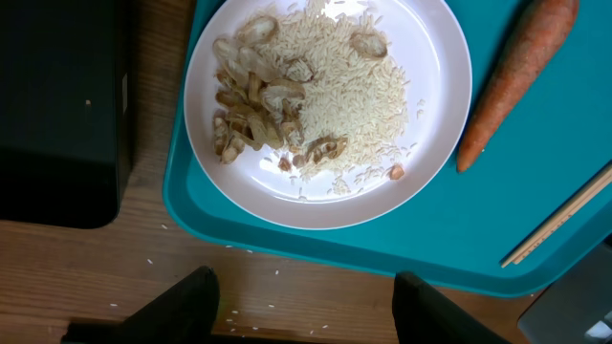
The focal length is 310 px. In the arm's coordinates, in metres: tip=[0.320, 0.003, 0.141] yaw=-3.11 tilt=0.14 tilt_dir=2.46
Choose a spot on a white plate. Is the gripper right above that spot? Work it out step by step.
White plate: at (419, 25)
Going straight down, the gripper lands at: (286, 125)
Error right in the image ≈ 0.083 m
Error up in the image ≈ 0.058 m
Image right, in the arm's axes = (cos(yaw), sin(yaw)) = (cos(-3.11), sin(-3.11)) = (-1.000, -0.032)
Image up, in the arm's axes = (-sin(yaw), cos(yaw)) = (0.032, -1.000)
Move = error right × image right + error up × image up = 0.083 × (-1.000, -0.032) + 0.058 × (0.032, -1.000) = (-0.081, -0.061) m
Goal = tip + move = (0.320, 0.003) + (-0.081, -0.061) = (0.239, -0.058) m
Distance to move = √((-0.081)² + (-0.061)²) = 0.101 m
Lined up (within 0.02 m)? 0.101 ≥ 0.02, so no
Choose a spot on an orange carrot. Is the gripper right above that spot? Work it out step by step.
Orange carrot: at (547, 20)
Going straight down, the gripper lands at: (286, 125)
Error right in the image ≈ 0.152 m
Error up in the image ≈ 0.063 m
Image right, in the arm's axes = (cos(yaw), sin(yaw)) = (cos(-3.11), sin(-3.11)) = (-1.000, -0.032)
Image up, in the arm's axes = (-sin(yaw), cos(yaw)) = (0.032, -1.000)
Move = error right × image right + error up × image up = 0.152 × (-1.000, -0.032) + 0.063 × (0.032, -1.000) = (-0.150, -0.068) m
Goal = tip + move = (0.320, 0.003) + (-0.150, -0.068) = (0.170, -0.065) m
Distance to move = √((-0.150)² + (-0.068)²) = 0.165 m
Lined up (within 0.02 m)? 0.165 ≥ 0.02, so no
